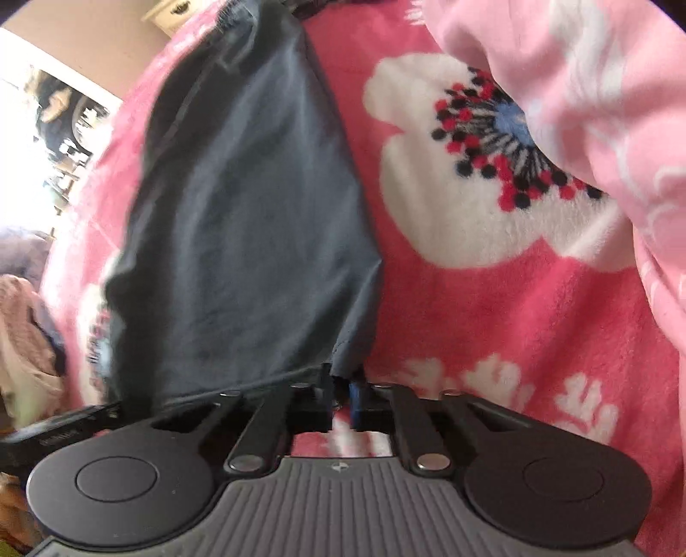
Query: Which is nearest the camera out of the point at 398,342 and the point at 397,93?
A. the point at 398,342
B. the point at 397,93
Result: A
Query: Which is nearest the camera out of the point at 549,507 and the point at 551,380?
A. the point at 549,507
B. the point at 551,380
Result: A
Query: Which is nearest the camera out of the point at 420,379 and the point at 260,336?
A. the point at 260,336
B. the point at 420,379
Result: B
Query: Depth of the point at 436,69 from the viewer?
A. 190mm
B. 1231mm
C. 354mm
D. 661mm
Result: A
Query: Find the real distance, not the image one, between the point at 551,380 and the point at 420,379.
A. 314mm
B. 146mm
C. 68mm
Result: C
